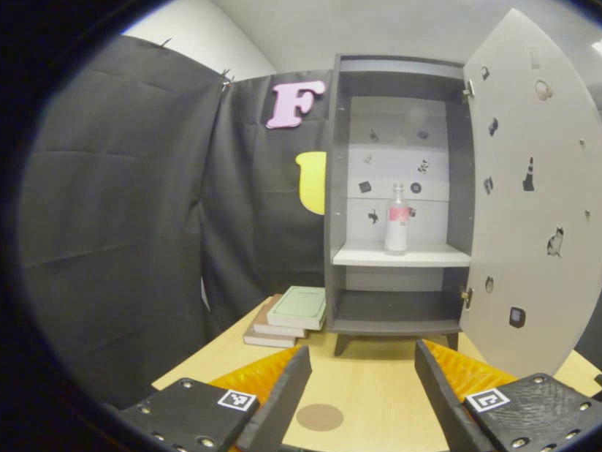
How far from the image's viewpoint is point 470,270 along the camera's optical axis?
1.477 ft

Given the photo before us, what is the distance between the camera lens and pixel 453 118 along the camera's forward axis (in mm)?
591

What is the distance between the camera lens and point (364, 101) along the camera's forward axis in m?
0.773

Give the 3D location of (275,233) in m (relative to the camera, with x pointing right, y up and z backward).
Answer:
(-0.121, -0.040, -1.105)

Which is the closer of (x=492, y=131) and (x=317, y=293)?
(x=492, y=131)

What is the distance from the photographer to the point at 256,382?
96 mm

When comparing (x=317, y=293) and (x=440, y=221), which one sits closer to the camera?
(x=440, y=221)

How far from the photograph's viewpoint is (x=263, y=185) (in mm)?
1119

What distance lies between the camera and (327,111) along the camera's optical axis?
1.061 meters

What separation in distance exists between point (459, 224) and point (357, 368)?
583 mm

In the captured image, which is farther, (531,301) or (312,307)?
(312,307)

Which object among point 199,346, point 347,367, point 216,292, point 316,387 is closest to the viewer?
point 316,387

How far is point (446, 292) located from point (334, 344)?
16.86 inches

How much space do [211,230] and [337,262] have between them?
0.824 m

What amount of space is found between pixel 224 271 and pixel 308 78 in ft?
4.167

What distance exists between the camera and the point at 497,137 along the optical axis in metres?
0.308

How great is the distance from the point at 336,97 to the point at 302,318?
72.0cm

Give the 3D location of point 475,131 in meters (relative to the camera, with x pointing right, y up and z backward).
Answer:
(0.409, 0.278, -0.412)

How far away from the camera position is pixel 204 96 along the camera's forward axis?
1.097 meters

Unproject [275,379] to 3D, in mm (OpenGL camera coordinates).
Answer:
(-20, -90, -99)

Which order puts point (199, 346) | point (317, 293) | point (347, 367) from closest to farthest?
point (347, 367) → point (317, 293) → point (199, 346)

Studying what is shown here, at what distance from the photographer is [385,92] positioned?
67.3cm

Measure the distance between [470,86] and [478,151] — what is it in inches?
8.41
